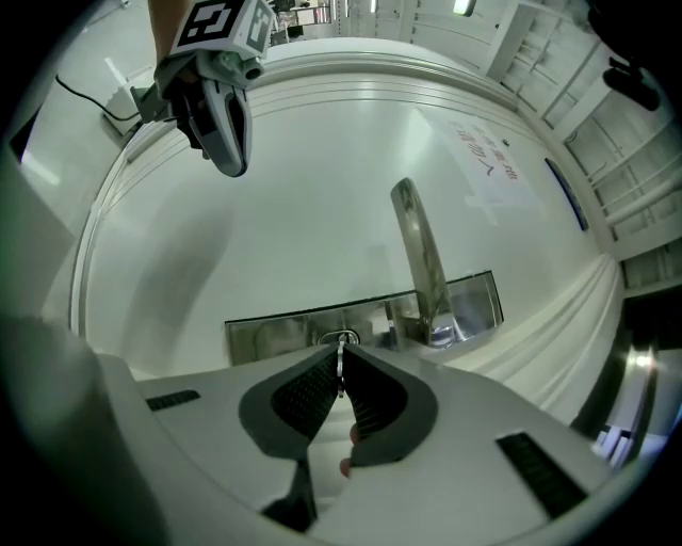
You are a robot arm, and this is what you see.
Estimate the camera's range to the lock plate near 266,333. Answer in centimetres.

15.5 centimetres.

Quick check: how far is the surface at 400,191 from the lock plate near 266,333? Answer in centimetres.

18.7 centimetres.

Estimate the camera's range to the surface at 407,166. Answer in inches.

8.5 inches.

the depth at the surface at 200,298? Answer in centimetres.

17.1 centimetres.

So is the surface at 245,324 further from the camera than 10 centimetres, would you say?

Yes.

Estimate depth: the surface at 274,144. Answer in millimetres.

232 millimetres.

